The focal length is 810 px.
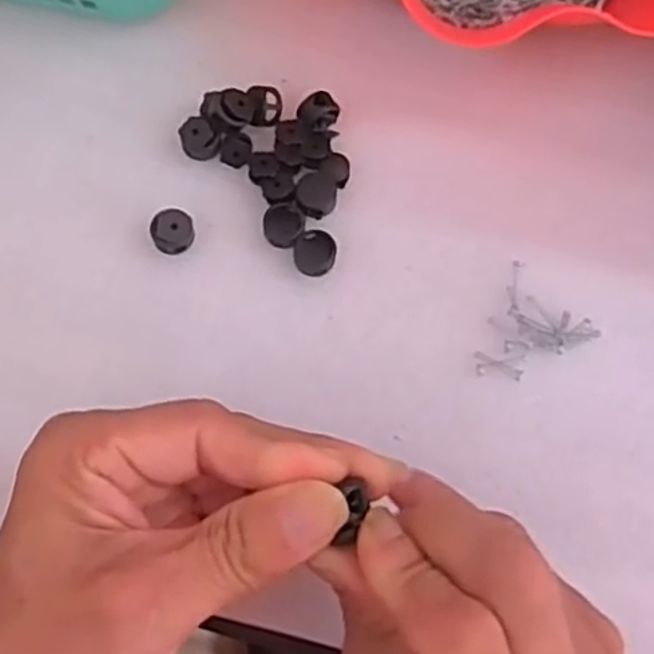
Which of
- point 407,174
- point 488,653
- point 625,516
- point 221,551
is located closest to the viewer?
point 488,653

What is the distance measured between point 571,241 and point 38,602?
23.6 cm

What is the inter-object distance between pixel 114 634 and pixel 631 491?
0.194m

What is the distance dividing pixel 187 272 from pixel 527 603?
18.2 centimetres

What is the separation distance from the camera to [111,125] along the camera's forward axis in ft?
1.133

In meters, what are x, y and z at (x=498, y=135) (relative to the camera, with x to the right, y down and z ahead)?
(0.075, -0.084, 0.353)

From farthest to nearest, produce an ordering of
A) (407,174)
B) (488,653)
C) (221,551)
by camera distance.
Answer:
(407,174) → (221,551) → (488,653)

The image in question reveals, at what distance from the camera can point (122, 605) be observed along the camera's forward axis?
0.675 feet

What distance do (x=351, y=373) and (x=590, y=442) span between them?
3.59 inches

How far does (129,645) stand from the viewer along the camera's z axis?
207 millimetres

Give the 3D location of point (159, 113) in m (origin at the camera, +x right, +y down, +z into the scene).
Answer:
(-0.074, -0.095, 0.347)

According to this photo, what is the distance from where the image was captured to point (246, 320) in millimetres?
324

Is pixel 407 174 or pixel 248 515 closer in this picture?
pixel 248 515

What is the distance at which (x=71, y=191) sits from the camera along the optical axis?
1.102ft

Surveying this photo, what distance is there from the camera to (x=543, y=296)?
32.8 cm

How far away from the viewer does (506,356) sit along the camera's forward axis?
32.0 centimetres

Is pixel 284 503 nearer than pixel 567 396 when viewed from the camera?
Yes

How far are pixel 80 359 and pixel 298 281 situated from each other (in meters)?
0.092

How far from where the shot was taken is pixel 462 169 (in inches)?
13.62

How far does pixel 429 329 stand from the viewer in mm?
325

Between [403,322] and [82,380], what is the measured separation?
0.128 m

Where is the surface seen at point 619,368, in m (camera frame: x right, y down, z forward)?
(0.110, 0.014, 0.320)

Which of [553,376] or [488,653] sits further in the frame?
[553,376]
